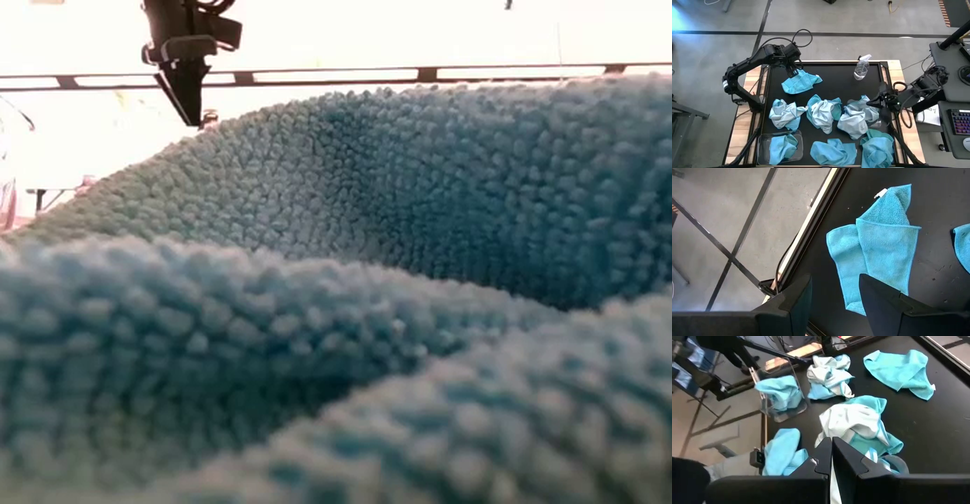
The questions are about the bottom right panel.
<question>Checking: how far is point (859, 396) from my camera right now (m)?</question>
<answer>It's roughly 0.552 m from the lens.</answer>
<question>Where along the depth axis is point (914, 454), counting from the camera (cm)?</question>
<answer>Depth: 41.1 cm.</answer>
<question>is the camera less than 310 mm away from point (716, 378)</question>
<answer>no</answer>
